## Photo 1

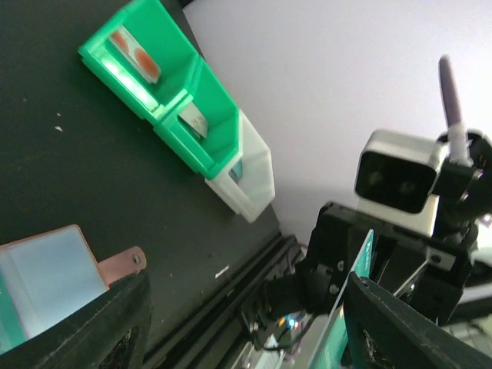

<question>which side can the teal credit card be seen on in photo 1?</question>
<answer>right</answer>
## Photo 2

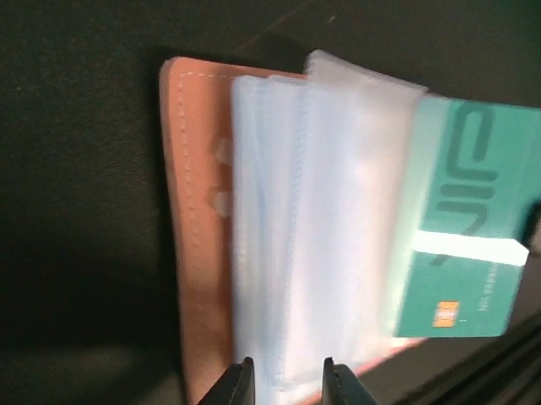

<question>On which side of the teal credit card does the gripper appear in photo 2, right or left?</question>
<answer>left</answer>
